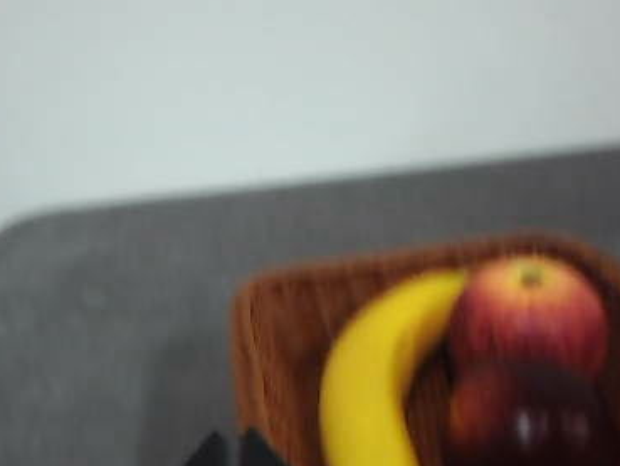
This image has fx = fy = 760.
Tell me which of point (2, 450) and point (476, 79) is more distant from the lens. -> Point (476, 79).
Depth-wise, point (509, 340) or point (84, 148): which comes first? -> Point (509, 340).
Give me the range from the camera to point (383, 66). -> 70.2 cm.
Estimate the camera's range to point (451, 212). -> 64.6 cm.
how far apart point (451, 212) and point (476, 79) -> 14.3 cm.
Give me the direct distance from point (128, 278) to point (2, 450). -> 20.7 cm.
